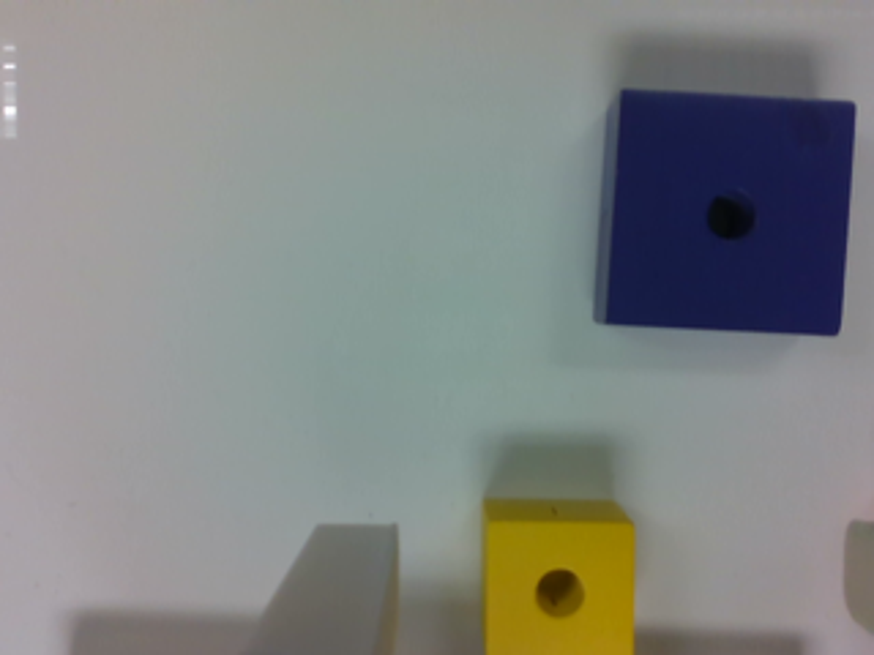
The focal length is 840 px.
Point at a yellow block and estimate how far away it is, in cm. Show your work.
Pixel: (561, 555)
Edges: (484, 577), (632, 577)
Size in pixels = 632 - 484 = 148 px
Actual size ≈ 5.0 cm
Distance from the camera = focal length · actual size / size in pixels = 840 · 5.0 / 148 = 28.4 cm
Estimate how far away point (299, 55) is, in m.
0.308
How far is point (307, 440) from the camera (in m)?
0.314
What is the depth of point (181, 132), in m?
0.309
